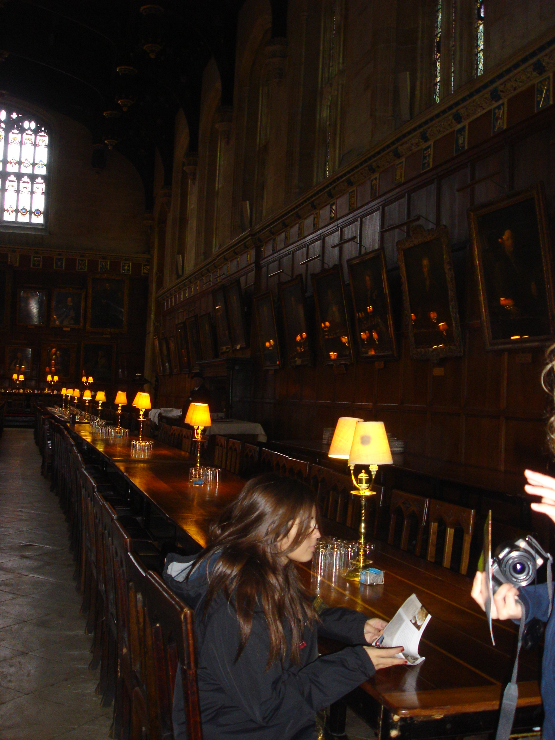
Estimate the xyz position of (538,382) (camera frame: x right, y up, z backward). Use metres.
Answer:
(2.02, -0.10, -5.08)

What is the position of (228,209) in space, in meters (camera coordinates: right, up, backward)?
(-1.02, 3.33, -13.62)

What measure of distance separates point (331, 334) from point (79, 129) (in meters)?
18.7

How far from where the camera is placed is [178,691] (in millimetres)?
1583

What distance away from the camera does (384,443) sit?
8.95 ft

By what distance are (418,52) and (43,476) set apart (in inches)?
310

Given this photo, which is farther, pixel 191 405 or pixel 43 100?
pixel 43 100

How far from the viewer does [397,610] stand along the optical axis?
2.08 metres

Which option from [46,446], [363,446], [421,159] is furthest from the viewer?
[46,446]

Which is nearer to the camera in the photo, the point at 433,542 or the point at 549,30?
the point at 433,542

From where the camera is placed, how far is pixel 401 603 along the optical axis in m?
2.21

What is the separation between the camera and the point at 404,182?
7027 mm

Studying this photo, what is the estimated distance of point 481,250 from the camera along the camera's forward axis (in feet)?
17.9

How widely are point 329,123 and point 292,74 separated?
120 cm

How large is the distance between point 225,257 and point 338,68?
4593mm

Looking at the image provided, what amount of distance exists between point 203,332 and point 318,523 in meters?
12.8

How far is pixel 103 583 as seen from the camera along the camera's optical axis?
9.91 feet

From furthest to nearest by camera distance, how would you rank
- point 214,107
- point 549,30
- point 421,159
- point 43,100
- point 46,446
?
point 43,100 → point 214,107 → point 46,446 → point 421,159 → point 549,30

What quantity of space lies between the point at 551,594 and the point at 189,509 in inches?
107

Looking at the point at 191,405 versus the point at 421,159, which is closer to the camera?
the point at 191,405

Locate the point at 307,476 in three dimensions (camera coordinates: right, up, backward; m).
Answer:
(0.22, -0.80, -4.92)

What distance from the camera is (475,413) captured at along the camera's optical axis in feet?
18.9

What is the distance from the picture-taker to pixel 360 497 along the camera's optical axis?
400 centimetres
